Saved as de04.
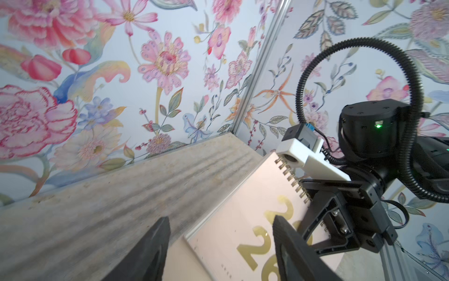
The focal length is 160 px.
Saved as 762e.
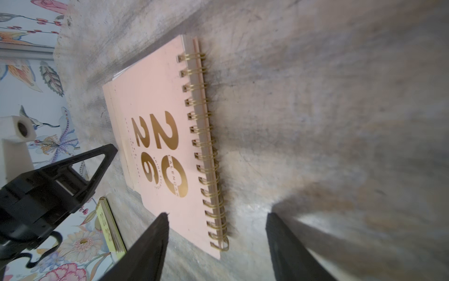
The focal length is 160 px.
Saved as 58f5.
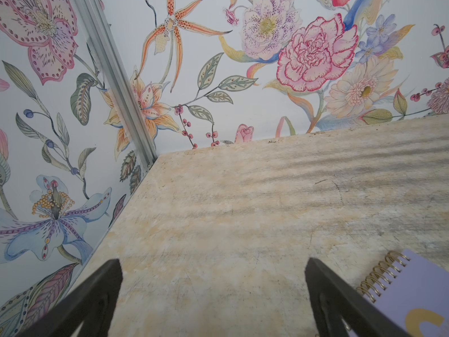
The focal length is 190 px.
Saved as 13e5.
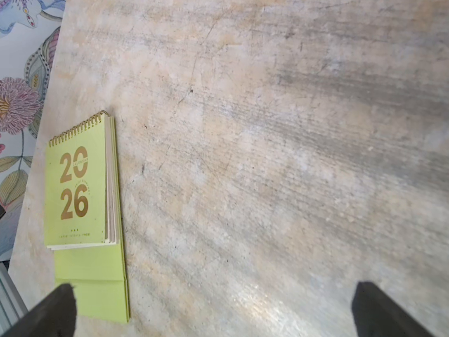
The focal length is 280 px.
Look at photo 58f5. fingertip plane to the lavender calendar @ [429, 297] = 3 centimeters
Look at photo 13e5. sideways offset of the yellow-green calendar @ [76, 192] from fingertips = left 17 centimeters
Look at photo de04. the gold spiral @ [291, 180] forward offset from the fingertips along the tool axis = 8 centimeters
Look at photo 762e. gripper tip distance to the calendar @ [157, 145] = 8 centimeters
